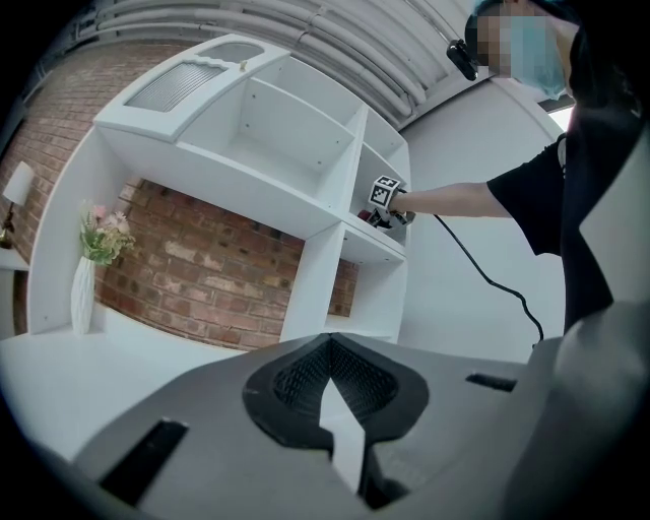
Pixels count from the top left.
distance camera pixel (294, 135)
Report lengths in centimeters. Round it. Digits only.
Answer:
46
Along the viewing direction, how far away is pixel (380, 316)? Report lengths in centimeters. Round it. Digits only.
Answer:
50
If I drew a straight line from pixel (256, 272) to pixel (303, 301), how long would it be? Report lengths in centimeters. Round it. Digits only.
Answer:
24
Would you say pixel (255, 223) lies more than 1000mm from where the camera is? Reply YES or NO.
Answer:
NO
